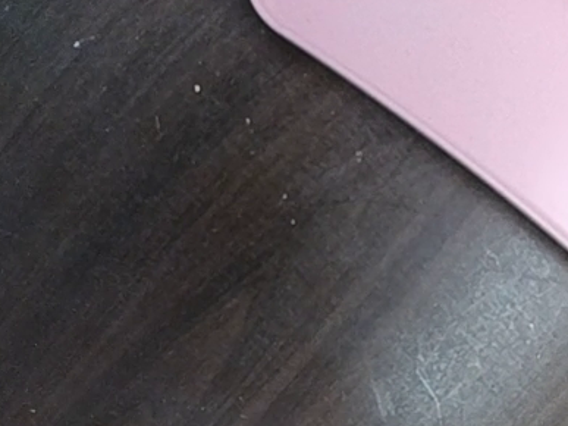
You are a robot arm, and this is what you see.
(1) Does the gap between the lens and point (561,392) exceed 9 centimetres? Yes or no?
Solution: yes
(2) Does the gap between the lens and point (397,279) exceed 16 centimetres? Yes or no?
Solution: yes
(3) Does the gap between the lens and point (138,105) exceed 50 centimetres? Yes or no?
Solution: no
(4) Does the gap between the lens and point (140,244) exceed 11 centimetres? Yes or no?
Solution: yes
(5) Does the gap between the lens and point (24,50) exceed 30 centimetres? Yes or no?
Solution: no
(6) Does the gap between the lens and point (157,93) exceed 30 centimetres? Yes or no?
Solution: no
